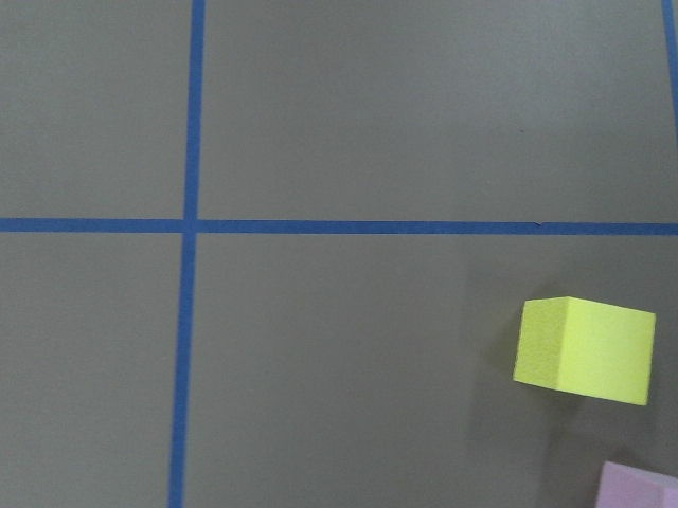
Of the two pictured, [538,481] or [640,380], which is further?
[538,481]

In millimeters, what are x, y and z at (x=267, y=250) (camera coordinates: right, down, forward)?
(-51, -4, 354)

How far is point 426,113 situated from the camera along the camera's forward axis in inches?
15.00

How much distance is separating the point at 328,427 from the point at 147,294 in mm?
156

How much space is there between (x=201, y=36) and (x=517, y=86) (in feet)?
0.81

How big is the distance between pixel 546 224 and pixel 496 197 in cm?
4.5

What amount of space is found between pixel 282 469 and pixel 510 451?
165mm

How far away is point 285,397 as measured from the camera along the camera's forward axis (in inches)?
13.53

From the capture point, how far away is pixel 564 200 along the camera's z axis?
0.39m

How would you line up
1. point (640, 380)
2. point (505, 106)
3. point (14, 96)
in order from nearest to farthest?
point (640, 380) < point (14, 96) < point (505, 106)

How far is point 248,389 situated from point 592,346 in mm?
228

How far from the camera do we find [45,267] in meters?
0.33

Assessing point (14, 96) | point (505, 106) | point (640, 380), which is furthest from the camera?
point (505, 106)

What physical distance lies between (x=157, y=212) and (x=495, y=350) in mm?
265

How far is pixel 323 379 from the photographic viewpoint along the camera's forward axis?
34.8 centimetres

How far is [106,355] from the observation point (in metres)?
0.33

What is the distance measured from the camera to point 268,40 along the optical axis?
1.221ft

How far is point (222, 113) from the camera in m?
0.36

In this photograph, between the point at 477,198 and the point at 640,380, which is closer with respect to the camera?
the point at 640,380

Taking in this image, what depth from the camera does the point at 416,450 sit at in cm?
35.0

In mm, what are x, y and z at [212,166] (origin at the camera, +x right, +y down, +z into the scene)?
(-91, -65, 355)

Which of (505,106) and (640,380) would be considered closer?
(640,380)

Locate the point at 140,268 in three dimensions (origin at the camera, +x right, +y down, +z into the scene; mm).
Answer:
(-138, 8, 341)
